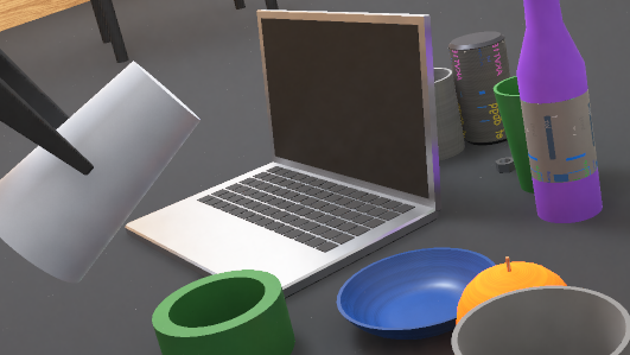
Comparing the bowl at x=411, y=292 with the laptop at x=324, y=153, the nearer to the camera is the bowl.
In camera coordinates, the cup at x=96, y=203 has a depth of 47.9 centimeters.
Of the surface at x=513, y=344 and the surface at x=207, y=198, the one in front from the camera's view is the surface at x=513, y=344.
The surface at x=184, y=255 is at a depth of 89.0 centimeters.
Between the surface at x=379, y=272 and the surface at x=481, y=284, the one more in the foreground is the surface at x=481, y=284.
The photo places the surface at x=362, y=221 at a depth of 86.8 centimeters.
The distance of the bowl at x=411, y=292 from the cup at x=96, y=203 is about 32.7 centimeters.
